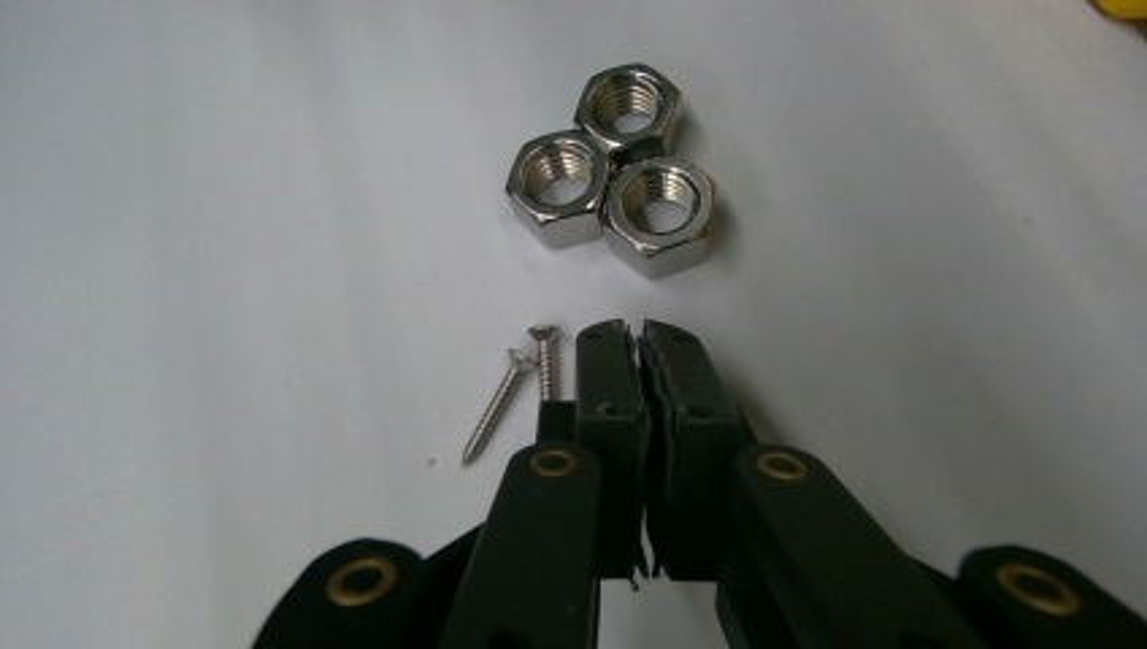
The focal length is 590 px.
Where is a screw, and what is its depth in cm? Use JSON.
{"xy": [523, 363], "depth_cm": 11.8}
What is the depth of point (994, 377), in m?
0.106
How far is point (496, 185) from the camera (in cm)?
13.6
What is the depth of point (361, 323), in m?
0.129
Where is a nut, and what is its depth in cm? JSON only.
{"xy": [558, 160], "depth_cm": 12.2}
